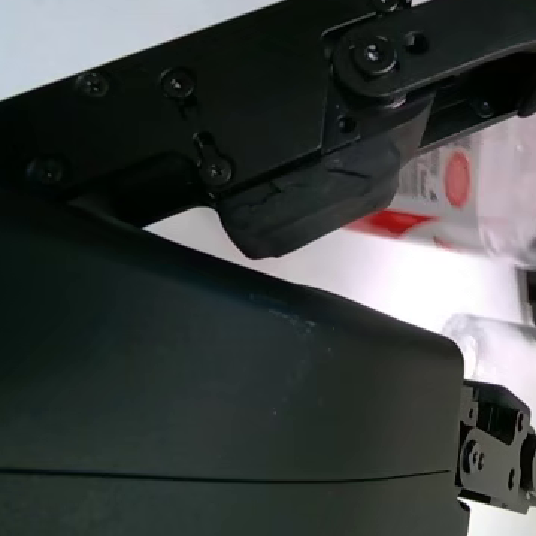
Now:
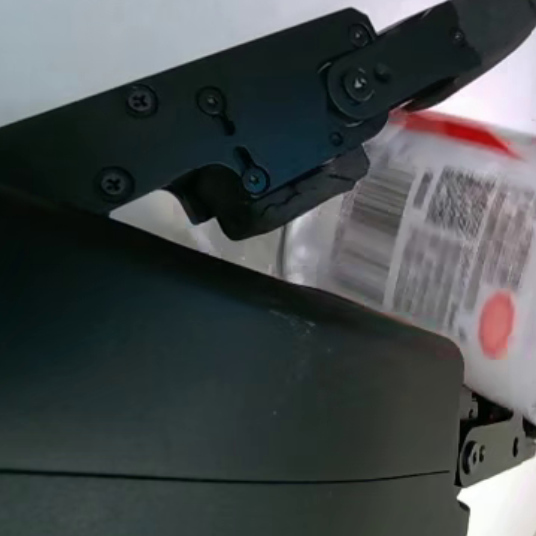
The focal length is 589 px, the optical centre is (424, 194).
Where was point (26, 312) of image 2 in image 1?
on the gripper
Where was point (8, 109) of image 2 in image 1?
hidden
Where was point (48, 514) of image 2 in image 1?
on the gripper
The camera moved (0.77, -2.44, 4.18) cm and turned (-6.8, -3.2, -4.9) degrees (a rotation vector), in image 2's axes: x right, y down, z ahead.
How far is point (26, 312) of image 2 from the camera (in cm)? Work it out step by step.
Same point in image 1: it moves with the camera, so can't triangulate
Depth by eye ≈ 4.9 cm
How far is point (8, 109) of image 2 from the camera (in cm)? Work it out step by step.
Same point in image 1: hidden, so can't triangulate
Depth by eye ≈ 13.1 cm
